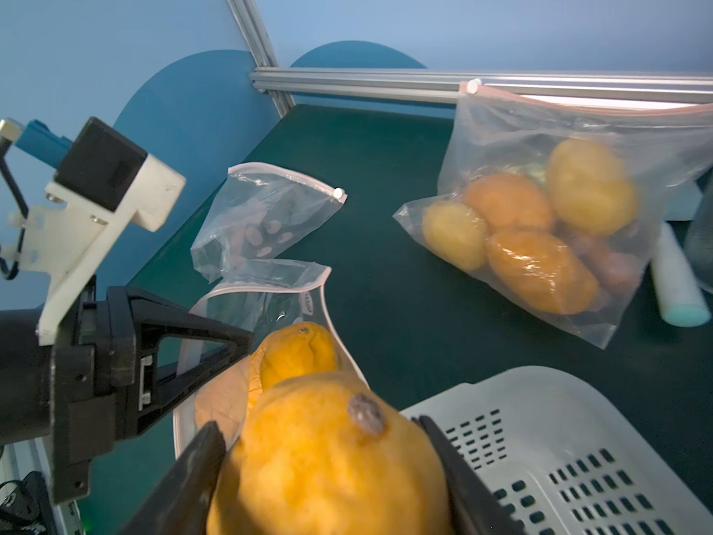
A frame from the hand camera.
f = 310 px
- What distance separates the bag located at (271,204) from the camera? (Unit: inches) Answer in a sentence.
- I'd estimate 19.6 inches.
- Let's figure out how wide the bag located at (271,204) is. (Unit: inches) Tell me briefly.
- About 8.6 inches across.
